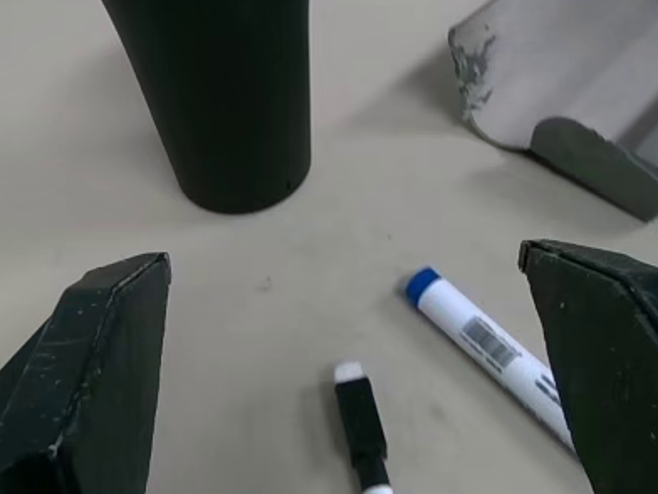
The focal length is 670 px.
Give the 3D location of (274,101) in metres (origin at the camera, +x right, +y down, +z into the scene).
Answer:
(-0.018, -0.049, 0.220)

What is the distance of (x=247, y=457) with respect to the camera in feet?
0.643

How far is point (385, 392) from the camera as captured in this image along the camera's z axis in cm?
20.7

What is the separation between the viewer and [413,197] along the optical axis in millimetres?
257

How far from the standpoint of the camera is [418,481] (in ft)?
0.624

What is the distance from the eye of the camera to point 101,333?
71mm

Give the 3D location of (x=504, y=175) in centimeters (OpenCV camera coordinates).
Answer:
(6.8, -2.8, 26.2)

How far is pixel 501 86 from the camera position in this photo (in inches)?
11.00

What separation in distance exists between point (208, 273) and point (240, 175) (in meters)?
0.037

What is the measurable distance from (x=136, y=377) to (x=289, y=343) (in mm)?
139

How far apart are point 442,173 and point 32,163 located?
0.173 meters

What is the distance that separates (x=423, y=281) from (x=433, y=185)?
5.6cm

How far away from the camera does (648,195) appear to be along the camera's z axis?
23.7 cm

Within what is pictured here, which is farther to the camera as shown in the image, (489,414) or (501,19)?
(501,19)

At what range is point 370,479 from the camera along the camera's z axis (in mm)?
183

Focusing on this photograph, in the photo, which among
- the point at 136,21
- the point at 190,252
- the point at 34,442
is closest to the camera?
the point at 34,442

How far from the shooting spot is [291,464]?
0.638 feet

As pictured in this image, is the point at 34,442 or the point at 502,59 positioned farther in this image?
the point at 502,59

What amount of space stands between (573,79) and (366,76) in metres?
0.090

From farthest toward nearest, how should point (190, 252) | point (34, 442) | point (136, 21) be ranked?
point (190, 252)
point (136, 21)
point (34, 442)

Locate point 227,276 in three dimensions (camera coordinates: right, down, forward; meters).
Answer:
(-0.036, 0.010, 0.236)

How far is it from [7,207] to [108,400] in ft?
0.729

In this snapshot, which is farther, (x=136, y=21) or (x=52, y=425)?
(x=136, y=21)
